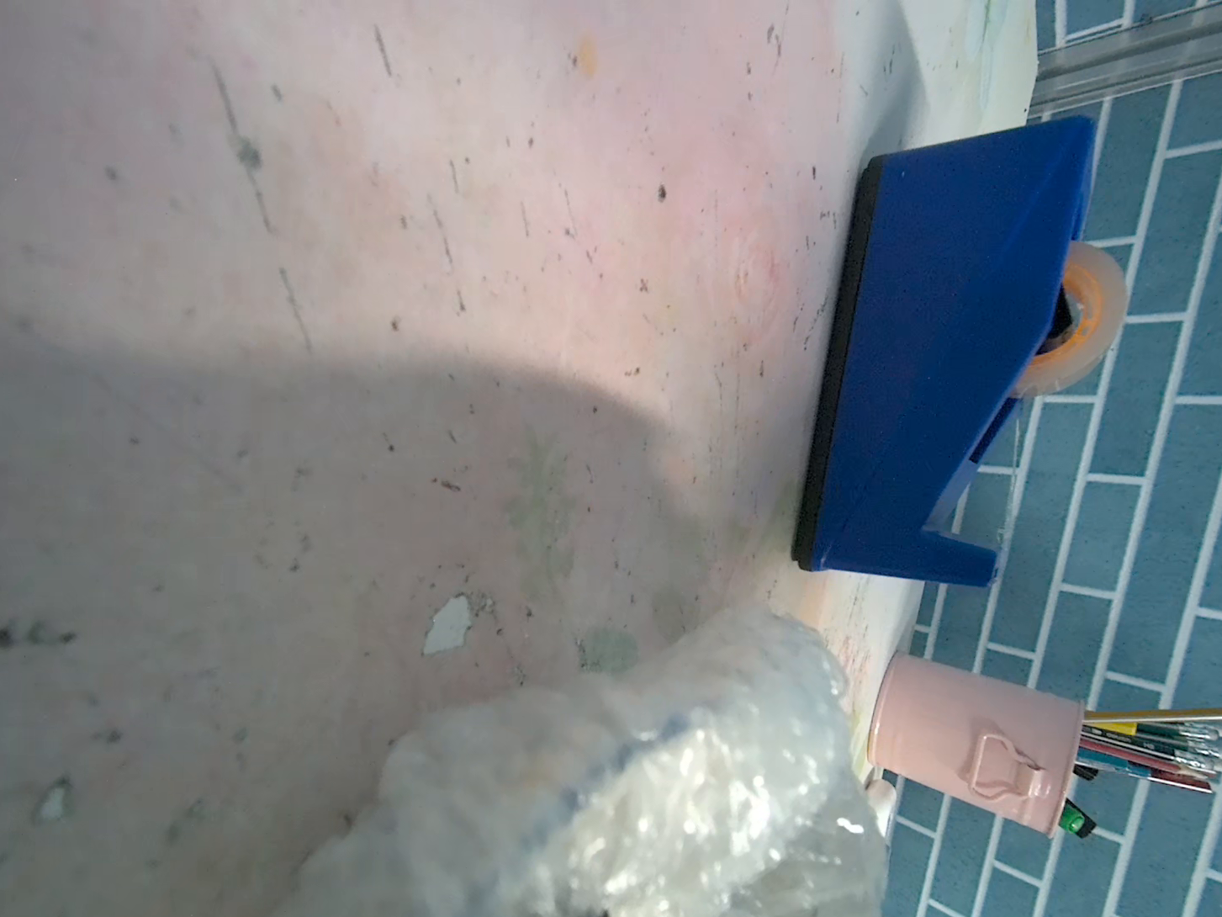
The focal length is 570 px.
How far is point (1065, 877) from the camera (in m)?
0.506
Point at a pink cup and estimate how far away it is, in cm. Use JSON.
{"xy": [974, 734], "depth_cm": 40.1}
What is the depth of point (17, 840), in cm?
6.6
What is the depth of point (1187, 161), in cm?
46.7
